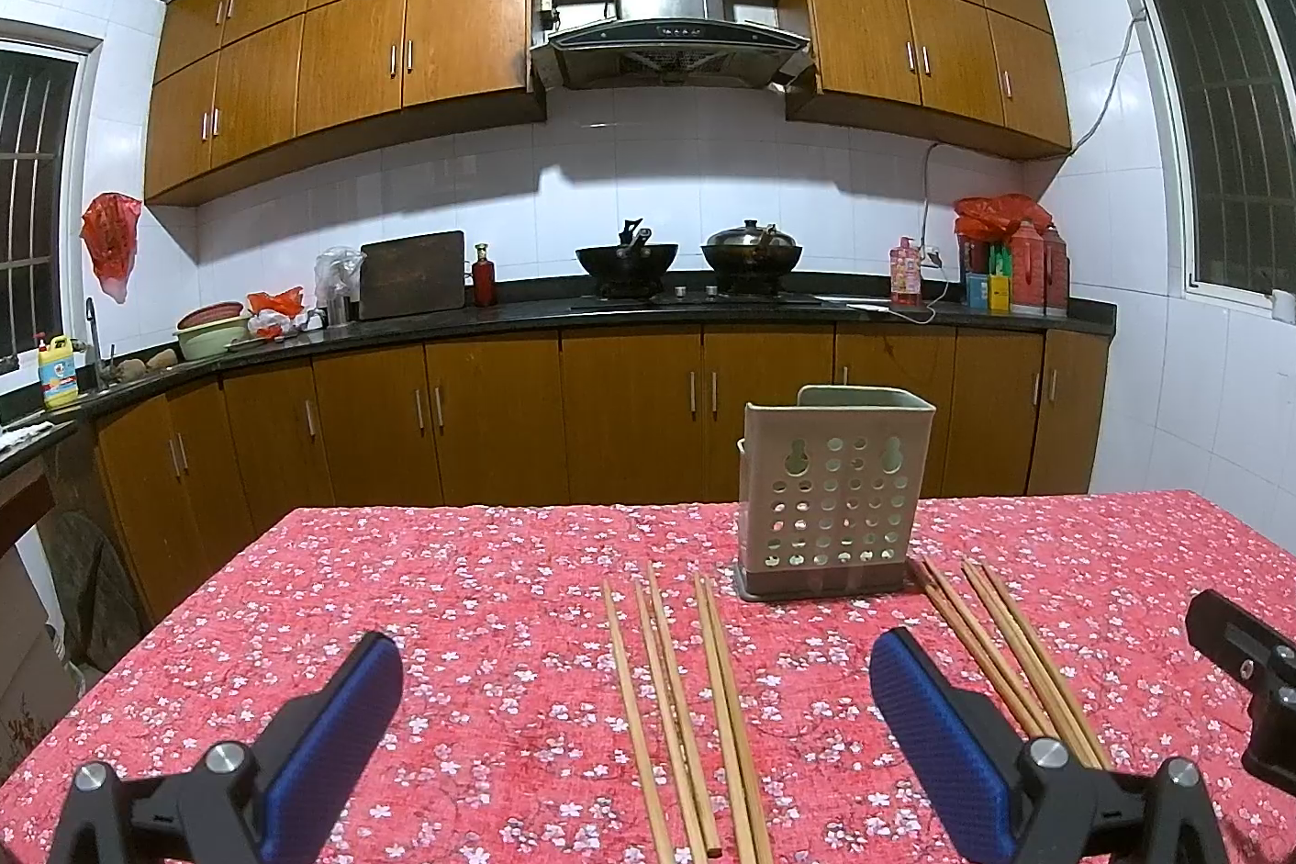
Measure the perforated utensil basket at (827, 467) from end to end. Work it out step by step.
Real size ≈ 15.8 cm
Endpoints: (833, 595), (837, 386)
Size in pixels = √((837 − 833)² + (595 − 386)²) = 209 px
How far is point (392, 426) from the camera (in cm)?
153.5
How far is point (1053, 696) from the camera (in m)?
0.260
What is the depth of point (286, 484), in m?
1.575
